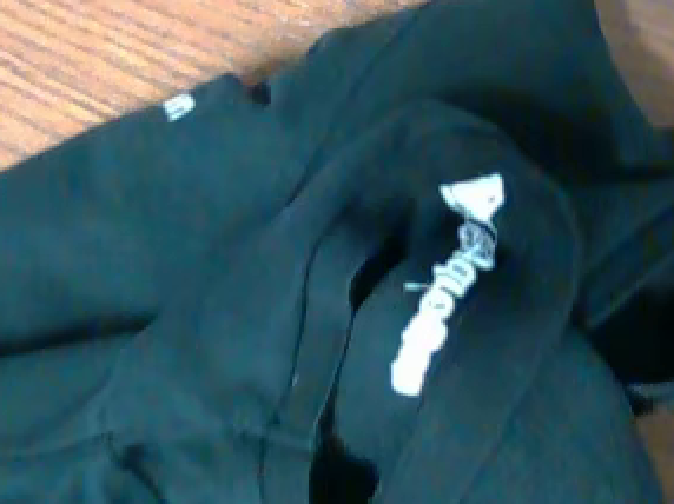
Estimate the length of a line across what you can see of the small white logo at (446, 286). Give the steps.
Real span ≈ 5.7 cm
Opposite edges: (408, 394), (486, 174)
Apparent span = √((486 - 408)² + (394 - 174)²) = 233 px
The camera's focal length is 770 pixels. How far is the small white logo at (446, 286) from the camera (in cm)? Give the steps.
Distance = focal length × real span / apparent span = 770 × 5.7 / 233 = 18.8 cm
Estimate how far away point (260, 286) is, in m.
0.20
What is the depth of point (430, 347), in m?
0.18
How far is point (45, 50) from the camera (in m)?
0.28
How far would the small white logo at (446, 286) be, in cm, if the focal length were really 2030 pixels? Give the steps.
Distance = focal length × real span / apparent span = 2030 × 5.7 / 233 = 49.7 cm
